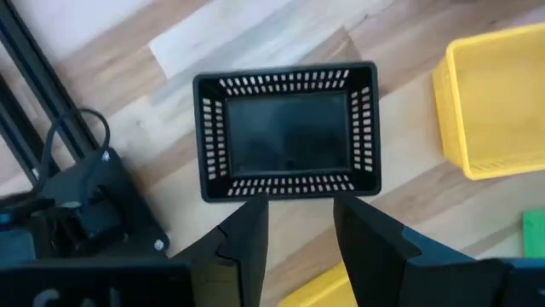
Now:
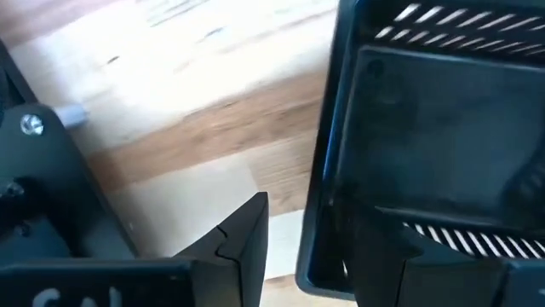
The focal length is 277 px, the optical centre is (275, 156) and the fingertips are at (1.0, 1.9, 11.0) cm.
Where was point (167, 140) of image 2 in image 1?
[166, 157]
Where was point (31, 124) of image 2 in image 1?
[105, 156]
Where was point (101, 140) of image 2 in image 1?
[135, 165]
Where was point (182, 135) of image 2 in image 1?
[173, 153]
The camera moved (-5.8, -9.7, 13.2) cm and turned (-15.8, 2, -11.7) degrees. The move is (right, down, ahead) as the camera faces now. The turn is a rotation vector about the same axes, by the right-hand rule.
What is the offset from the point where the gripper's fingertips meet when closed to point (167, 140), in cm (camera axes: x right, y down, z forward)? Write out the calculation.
Match in image 1: (166, 157)
Lens distortion: small
With the camera's turn undone = (166, 157) rotated by (15.8, -2, 11.7) degrees = (159, 53)
Parallax in y = 53 - 140 = -87 px
Pixels from centre = 53 - 156 = -103 px
Depth = (focal length * move down - pixels from centre * move ahead) / parallax = (277 * (-9.7) - (-103) * 13.2) / (-87) = (-2686.9 - (-1359.6)) / (-87) = -1327.3 / (-87) = 15.3 cm
Right of the camera = (x - centre x) * depth / focal length = (167 - 275) * 15.3 / 277 = -6.0 cm
Down from the camera = (y - centre y) * depth / focal length = (140 - 156) * 15.3 / 277 = -0.9 cm
Offset = (right, down, depth) - fingertips = (-6.0, -0.9, 15.3) - (1.0, 1.9, 11.0) = (-7.0, -2.8, 4.3) cm
Between the fingers? no
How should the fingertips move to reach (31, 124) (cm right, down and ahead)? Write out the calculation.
Match in image 1: (105, 156)
Lens distortion: small
With the camera's turn undone = (105, 156) rotated by (15.8, -2, 11.7) degrees = (93, 38)
Parallax in y = 38 - 124 = -86 px
Pixels from centre = 38 - 156 = -118 px
Depth = (focal length * move down - pixels from centre * move ahead) / parallax = (277 * (-9.7) - (-118) * 13.2) / (-86) = (-2686.9 - (-1557.6)) / (-86) = -1129.3 / (-86) = 13.1 cm
Right of the camera ≈ -11.7 cm
Down from the camera ≈ -1.6 cm
Offset = (right, down, depth) - fingertips = (-11.7, -1.6, 13.1) - (1.0, 1.9, 11.0) = (-12.7, -3.5, 2.1) cm
Between the fingers? no
